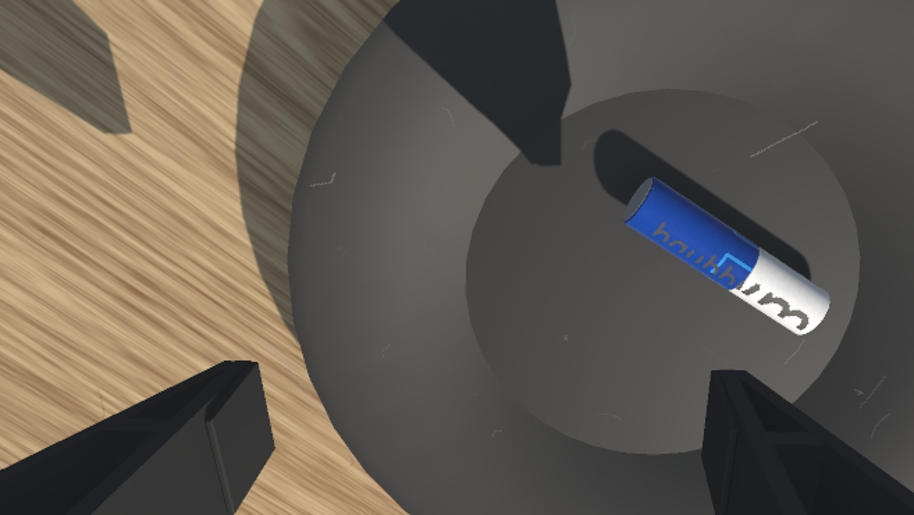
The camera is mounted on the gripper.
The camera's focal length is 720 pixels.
Question: What's the approach distance from the fingertips to the plate at (608, 341)? Tell me briefly.
Answer: Close to 40 millimetres.

Question: What's the approach distance from the fingertips to the battery at (725, 256)? Tell me briefly.
Answer: Close to 30 millimetres.

Question: What's the approach distance from the fingertips to the spot at pixel (573, 48)? Tell me briefly.
Answer: Close to 35 millimetres.

Question: What's the approach distance from the fingertips to the spot at pixel (668, 489)? Tell me briefly.
Answer: Close to 35 millimetres.

Question: Verify: TCP axis passes within 10 millimetres of the plate at (608, 341). True or false?
Answer: false

Question: to point at the battery at (725, 256) how must the gripper move in left right and up down
Answer in a sentence.
Answer: Jog 43 millimetres right and 16 millimetres up.

Question: Left or right of the gripper: the spot at pixel (573, 48)? Tell me briefly.
Answer: right

Question: Give me the side offset to the spot at pixel (668, 489), measured from the fingertips. Reply in plain English.
Answer: 37 millimetres right to line up with the spot at pixel (668, 489).

